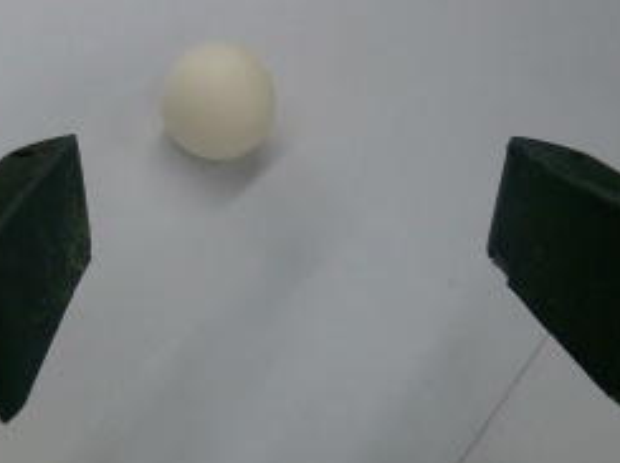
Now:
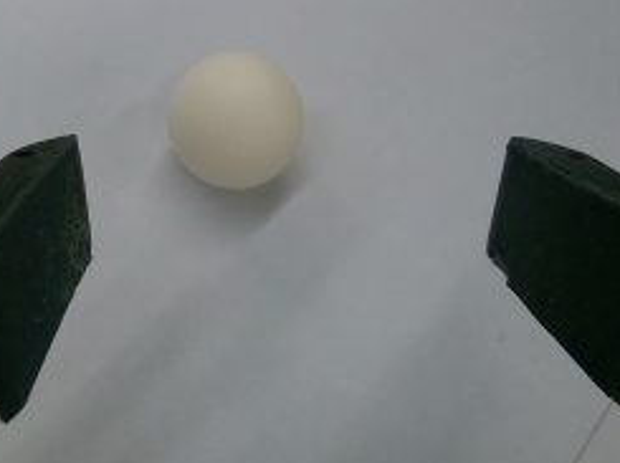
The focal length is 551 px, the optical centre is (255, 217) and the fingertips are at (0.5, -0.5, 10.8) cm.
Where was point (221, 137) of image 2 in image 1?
[206, 115]
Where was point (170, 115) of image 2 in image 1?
[162, 98]
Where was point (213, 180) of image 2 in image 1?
[202, 155]
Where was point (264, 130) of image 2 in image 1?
[243, 110]
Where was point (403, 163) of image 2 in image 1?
[372, 145]
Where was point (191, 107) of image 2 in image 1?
[180, 91]
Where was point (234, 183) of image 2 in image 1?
[219, 157]
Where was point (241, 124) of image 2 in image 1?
[223, 103]
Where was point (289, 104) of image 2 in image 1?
[264, 87]
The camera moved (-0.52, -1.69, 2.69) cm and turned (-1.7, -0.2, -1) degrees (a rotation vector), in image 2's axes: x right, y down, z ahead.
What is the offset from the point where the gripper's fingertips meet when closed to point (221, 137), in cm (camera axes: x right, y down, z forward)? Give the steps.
In image 1: (206, 115)
Lens distortion: small
Corrected for the turn = (206, 115) rotated by (1.7, 0.2, 1) degrees = (210, 97)
Shift in y = 97 - 137 = -40 px
Pixels from centre = 97 - 217 = -120 px
Depth = (focal length × move down - pixels from centre × move ahead) / shift = (551 × (-1.69) - (-120) × 2.69) / (-40) = (-931.19 - (-322.8)) / (-40) = -608.39 / (-40) = 15.2 cm
Right of the camera = (x - centre x) × depth / focal length = (221 - 255) × 15.2 / 551 = -0.9 cm
Down from the camera = (y - centre y) × depth / focal length = (137 - 217) × 15.2 / 551 = -2.2 cm
From the fingertips = (right, down, depth) - fingertips = (-0.9, -2.2, 15.2) - (0.5, -0.5, 10.8) = (-1.4, -1.7, 4.4) cm
Between the fingers? no
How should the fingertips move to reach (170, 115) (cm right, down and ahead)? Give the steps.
In image 1: (162, 98)
Lens distortion: small
Corrected for the turn = (162, 98) rotated by (1.7, 0.2, 1) degrees = (166, 79)
Shift in y = 79 - 115 = -36 px
Pixels from centre = 79 - 217 = -138 px
Depth = (focal length × move down - pixels from centre × move ahead) / shift = (551 × (-1.69) - (-138) × 2.69) / (-36) = (-931.19 - (-371.22)) / (-36) = -559.97 / (-36) = 15.6 cm
Right of the camera = (x - centre x) × depth / focal length = (170 - 255) × 15.6 / 551 = -2.4 cm
Down from the camera = (y - centre y) × depth / focal length = (115 - 217) × 15.6 / 551 = -2.9 cm
From the fingertips = (right, down, depth) - fingertips = (-2.4, -2.9, 15.6) - (0.5, -0.5, 10.8) = (-2.9, -2.4, 4.8) cm
Between the fingers? no
